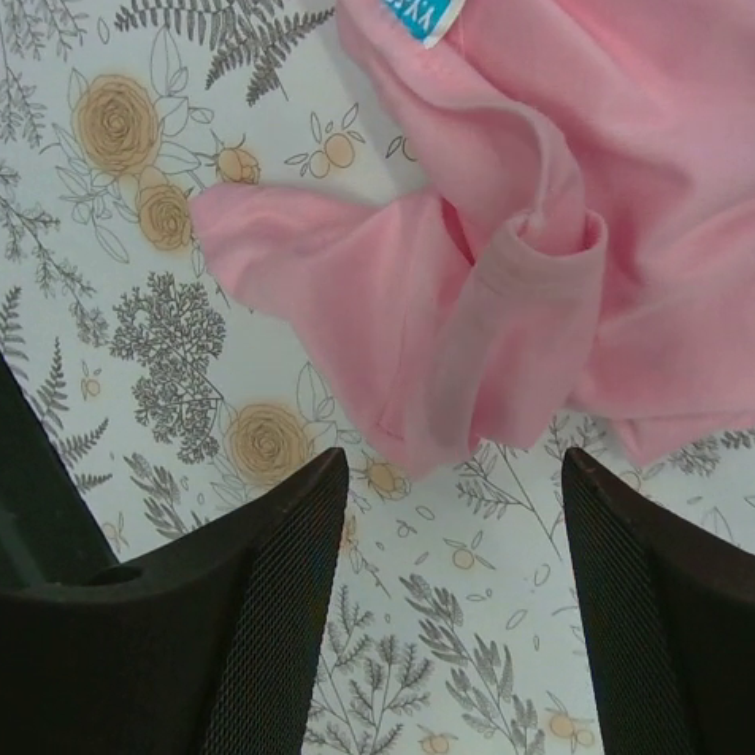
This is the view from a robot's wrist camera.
If someone blew on the pink cloth at x=692, y=208 from the side facing the middle of the photo, which way would it drift in the image, left or right?
=> right
Want the floral cloth at x=100, y=108 closer to the image centre? Push it from which side, left or right?
=> left
